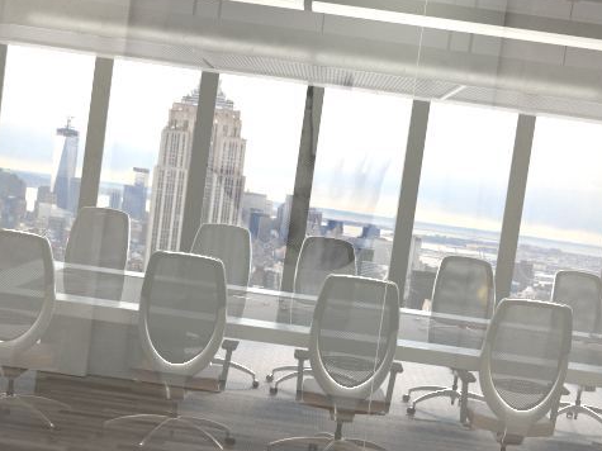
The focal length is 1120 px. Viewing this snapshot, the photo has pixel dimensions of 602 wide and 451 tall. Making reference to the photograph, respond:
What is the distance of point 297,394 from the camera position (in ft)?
12.1

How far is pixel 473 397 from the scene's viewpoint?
3.68 metres

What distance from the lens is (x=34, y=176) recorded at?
144 inches

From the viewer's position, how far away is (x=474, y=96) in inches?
143

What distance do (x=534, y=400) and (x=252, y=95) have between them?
4.45ft

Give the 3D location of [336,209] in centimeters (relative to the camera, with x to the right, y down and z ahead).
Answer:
(12, -5, 365)

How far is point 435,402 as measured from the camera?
145 inches

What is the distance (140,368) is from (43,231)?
55cm

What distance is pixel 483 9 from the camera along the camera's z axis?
11.8 ft

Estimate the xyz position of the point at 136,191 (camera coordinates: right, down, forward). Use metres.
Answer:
(-0.54, -0.11, 3.66)

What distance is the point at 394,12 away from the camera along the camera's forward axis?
3616mm

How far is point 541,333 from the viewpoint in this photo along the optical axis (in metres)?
3.66

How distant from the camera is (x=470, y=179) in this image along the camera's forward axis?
3.64m

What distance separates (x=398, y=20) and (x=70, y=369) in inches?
61.4

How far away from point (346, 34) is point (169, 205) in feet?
2.61

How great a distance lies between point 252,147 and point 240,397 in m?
0.82

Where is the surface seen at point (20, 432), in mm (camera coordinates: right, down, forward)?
(-926, 686, 3716)

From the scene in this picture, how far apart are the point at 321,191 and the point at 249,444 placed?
2.84 feet
